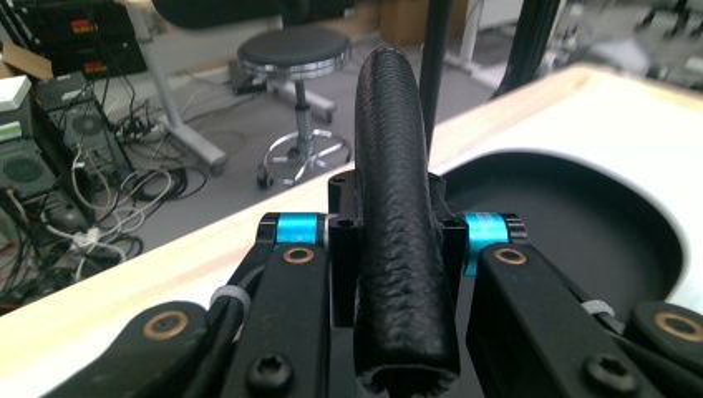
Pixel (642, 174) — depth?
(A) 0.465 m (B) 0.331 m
B
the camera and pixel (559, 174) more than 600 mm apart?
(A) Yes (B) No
B
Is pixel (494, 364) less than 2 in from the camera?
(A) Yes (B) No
B
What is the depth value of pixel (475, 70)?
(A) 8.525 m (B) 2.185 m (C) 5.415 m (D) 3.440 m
B
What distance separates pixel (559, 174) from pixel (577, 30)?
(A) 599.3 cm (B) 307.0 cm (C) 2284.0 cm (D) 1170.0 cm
B
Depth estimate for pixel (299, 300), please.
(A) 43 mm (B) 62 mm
B
